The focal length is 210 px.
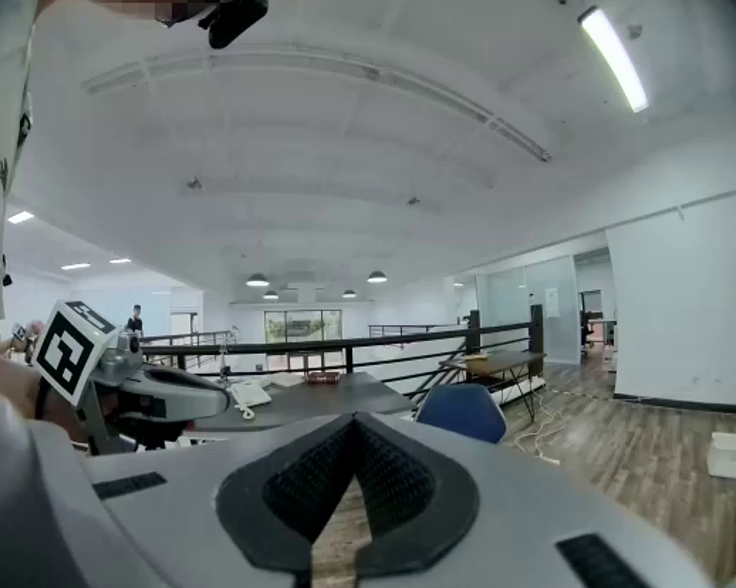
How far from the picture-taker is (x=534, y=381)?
108.13 inches

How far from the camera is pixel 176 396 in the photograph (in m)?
0.149

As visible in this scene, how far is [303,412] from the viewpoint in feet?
2.987

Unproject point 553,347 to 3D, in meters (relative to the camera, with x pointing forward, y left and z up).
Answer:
(4.002, -4.277, -1.143)

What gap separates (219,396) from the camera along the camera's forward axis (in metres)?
0.185

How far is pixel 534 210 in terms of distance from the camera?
2.879 metres

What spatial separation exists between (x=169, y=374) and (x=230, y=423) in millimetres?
793

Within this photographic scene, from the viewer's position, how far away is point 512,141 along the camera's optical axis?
2294 mm

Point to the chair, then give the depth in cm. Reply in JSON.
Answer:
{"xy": [463, 409], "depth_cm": 95.8}

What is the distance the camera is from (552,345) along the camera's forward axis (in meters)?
4.034

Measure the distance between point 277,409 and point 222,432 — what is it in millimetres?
294

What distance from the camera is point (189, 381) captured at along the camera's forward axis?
0.185 metres

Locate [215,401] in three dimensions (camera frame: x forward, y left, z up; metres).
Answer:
(0.179, 0.162, -0.113)
